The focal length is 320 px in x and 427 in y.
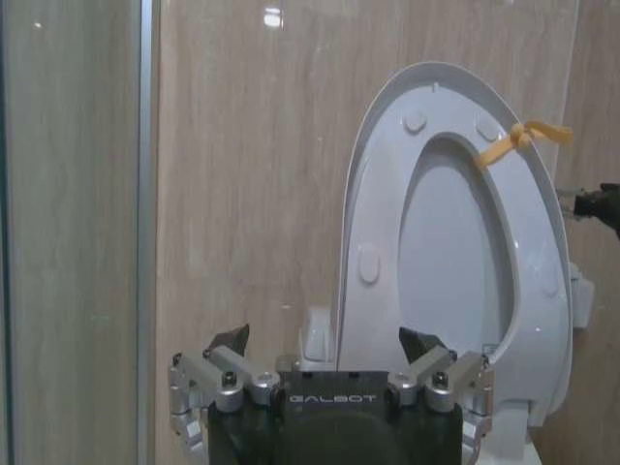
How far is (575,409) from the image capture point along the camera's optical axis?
30.44 inches

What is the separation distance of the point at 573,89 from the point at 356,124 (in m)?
0.582

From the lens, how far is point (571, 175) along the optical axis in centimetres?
80.4

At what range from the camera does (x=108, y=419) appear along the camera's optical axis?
2.254 ft

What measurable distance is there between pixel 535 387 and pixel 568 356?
6.0 centimetres

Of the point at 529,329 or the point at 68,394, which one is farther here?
the point at 68,394

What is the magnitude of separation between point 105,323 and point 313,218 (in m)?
0.498

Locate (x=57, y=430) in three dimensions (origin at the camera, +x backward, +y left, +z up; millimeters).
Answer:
(-671, 553, -310)

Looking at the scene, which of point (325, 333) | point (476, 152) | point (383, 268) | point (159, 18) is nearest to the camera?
point (383, 268)

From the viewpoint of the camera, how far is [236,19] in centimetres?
74.9

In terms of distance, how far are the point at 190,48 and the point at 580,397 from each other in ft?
3.756

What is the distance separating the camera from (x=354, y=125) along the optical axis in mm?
784

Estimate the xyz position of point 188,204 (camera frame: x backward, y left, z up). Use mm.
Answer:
(-757, 304, 63)

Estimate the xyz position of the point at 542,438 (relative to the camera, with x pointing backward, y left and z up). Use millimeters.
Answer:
(-867, -642, -418)

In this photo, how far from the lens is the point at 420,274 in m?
0.523

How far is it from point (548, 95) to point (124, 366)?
3.945 ft

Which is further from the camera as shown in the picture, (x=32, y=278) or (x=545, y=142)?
(x=545, y=142)

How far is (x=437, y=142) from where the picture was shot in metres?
0.525

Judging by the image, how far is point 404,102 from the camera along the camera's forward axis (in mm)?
515

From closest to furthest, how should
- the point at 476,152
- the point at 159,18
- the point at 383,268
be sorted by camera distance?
the point at 383,268 → the point at 476,152 → the point at 159,18

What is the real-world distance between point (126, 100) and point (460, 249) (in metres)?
0.715

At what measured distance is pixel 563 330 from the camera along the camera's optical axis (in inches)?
18.57

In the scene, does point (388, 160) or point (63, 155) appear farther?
point (63, 155)
